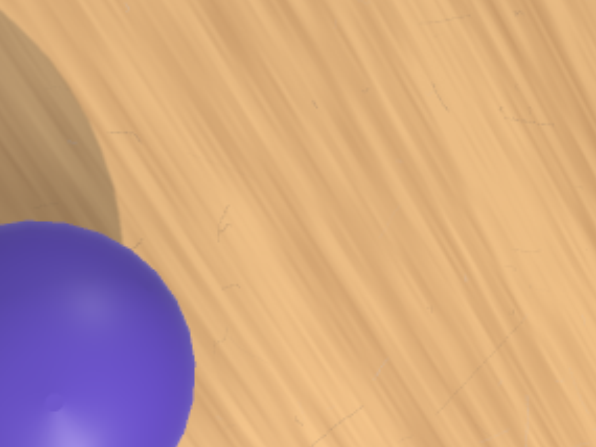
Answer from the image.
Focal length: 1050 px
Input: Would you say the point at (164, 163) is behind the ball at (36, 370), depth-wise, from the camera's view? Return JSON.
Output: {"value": true}
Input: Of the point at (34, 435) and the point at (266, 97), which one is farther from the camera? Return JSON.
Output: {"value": "point at (266, 97)"}
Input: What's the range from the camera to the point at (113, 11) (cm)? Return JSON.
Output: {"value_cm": 26.2}
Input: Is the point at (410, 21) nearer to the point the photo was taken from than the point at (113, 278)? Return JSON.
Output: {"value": false}
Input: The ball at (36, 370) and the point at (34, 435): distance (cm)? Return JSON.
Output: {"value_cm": 1.2}
